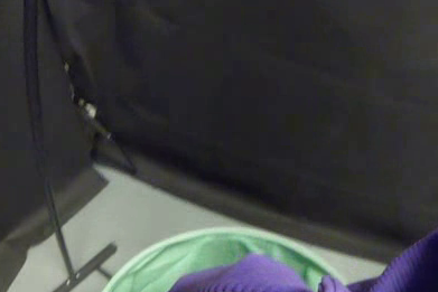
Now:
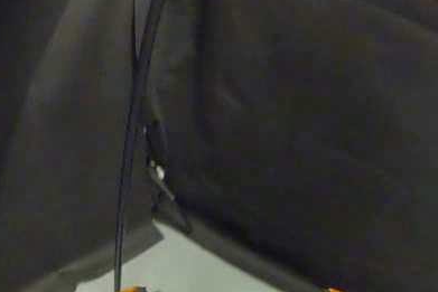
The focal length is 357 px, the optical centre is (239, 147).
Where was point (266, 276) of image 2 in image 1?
[222, 208]
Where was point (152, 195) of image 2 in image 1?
[88, 137]
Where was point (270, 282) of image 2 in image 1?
[227, 214]
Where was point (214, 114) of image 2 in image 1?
[138, 39]
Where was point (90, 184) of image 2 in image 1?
[17, 135]
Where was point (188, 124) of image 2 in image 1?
[112, 55]
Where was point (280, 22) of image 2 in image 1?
out of view
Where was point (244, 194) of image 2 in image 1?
[184, 121]
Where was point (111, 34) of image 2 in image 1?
out of view
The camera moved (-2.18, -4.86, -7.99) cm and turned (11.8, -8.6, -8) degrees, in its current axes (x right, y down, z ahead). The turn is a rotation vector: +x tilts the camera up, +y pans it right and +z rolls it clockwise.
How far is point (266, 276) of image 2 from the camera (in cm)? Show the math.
Match in image 1: (222, 208)
Lens distortion: too large to triangulate
Depth ≈ 108.7 cm
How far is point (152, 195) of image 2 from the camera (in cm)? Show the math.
Match in image 1: (88, 137)
Lens distortion: too large to triangulate
Depth ≈ 116.0 cm
